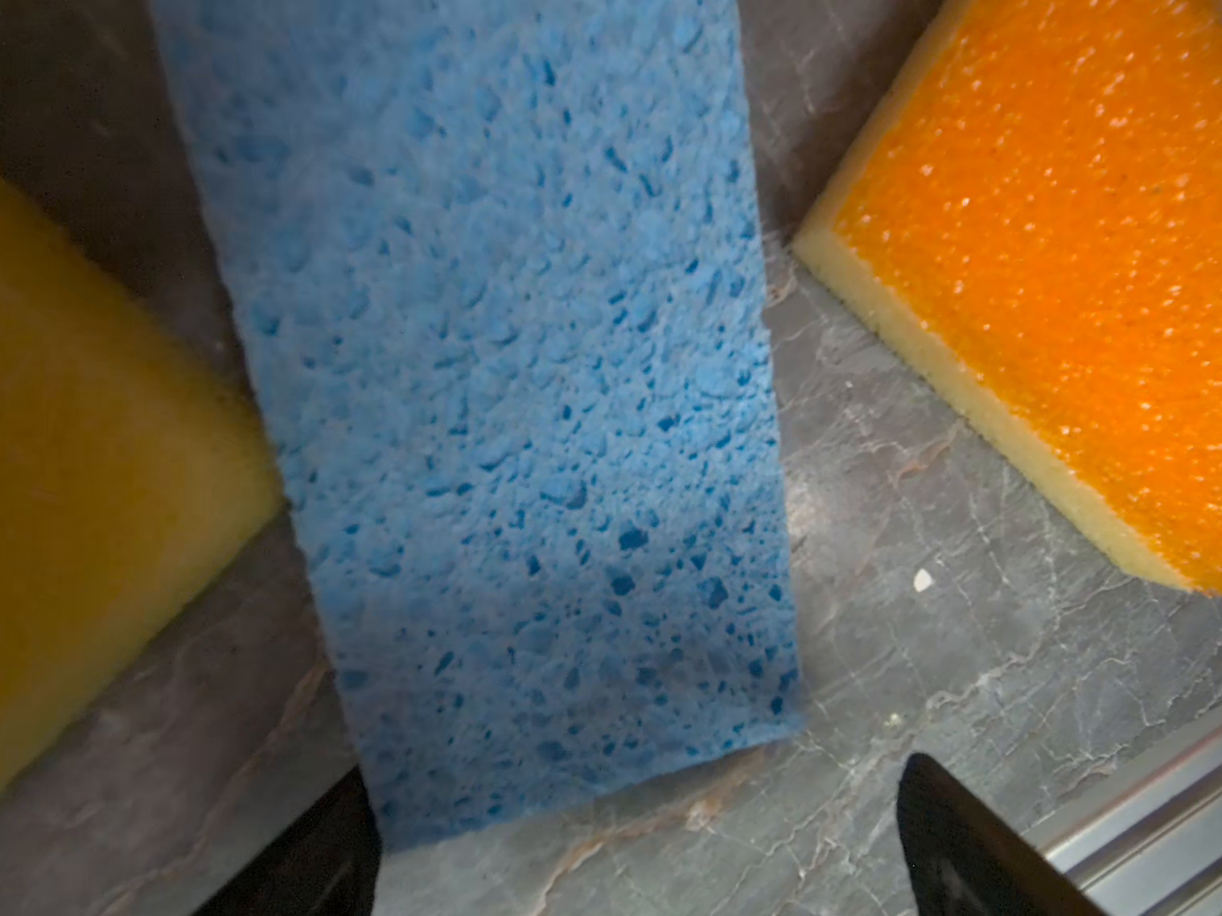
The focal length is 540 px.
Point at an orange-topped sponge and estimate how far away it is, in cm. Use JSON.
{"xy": [1086, 226], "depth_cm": 9.1}
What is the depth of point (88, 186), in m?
0.08
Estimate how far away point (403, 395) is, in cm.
7.7
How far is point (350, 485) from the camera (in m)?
0.08
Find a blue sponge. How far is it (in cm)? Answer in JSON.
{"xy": [480, 192], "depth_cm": 7.5}
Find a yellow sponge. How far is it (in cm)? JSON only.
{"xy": [78, 484], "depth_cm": 6.0}
